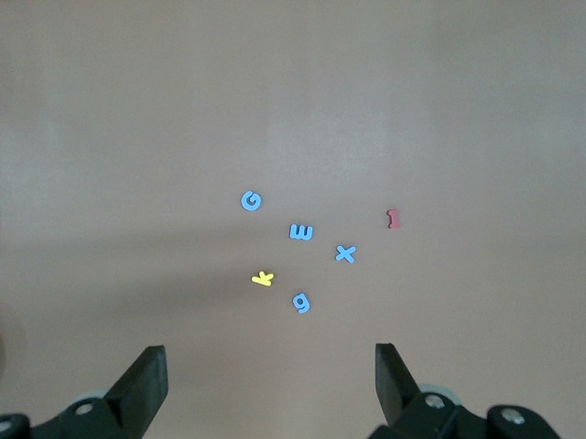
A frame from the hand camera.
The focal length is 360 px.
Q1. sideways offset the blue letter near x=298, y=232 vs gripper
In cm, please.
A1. Right by 2.0cm

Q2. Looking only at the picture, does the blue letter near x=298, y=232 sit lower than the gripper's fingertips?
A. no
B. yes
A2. A

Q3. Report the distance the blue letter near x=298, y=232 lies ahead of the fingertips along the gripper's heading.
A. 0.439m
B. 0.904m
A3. A

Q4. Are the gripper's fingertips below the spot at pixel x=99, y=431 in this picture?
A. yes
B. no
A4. B

